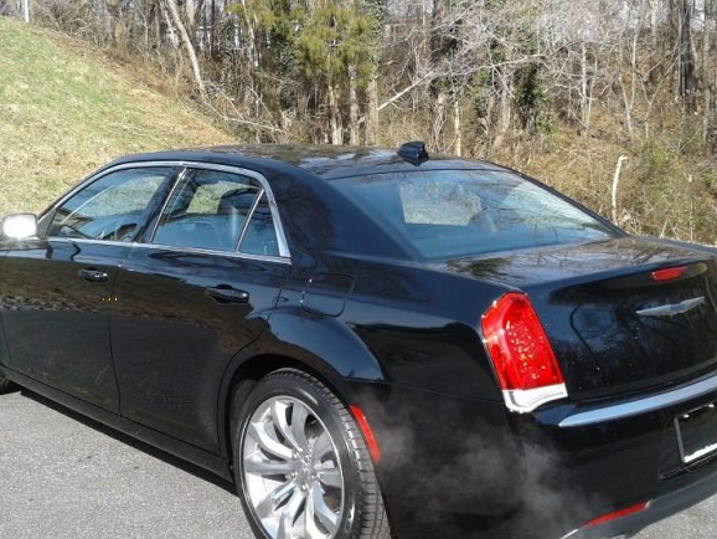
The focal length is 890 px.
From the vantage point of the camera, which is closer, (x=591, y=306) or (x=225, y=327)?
(x=591, y=306)

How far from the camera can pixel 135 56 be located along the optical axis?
26893mm

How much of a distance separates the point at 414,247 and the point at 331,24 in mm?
19197

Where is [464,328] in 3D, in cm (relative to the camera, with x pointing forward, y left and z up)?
(292, -34, -19)

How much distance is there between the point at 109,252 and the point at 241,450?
1.35m

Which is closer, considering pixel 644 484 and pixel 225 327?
pixel 644 484

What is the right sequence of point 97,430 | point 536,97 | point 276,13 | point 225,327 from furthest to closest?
point 536,97, point 276,13, point 97,430, point 225,327

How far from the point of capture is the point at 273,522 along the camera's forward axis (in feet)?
11.3

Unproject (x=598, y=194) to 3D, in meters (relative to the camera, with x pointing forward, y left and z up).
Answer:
(20.93, -5.62, 1.76)

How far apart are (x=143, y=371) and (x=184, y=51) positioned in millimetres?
24261

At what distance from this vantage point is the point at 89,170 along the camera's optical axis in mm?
18111

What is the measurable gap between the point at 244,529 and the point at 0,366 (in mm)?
2322

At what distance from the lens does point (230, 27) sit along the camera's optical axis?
26482mm

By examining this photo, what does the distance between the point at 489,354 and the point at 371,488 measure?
0.66m

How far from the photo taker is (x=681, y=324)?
3.25 meters

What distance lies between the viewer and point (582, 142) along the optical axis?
2795cm

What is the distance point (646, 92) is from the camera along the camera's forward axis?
35.3m

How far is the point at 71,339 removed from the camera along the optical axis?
14.8 feet

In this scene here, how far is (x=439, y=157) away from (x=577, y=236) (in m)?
0.90

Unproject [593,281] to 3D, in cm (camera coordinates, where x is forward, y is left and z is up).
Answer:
(307, -80, -4)

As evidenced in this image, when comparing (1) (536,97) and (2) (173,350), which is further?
(1) (536,97)

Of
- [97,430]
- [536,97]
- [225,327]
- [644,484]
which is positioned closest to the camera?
[644,484]

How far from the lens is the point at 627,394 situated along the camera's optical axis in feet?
9.86
